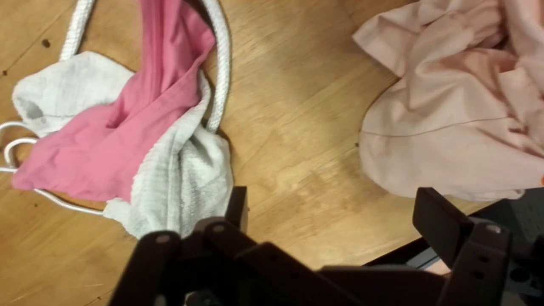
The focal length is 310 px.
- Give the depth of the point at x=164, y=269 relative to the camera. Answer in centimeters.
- About 9.2 cm
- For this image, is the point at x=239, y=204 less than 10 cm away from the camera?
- No
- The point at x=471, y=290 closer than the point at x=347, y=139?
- Yes
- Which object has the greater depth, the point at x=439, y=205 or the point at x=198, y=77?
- The point at x=198, y=77
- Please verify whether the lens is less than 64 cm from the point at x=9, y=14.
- Yes
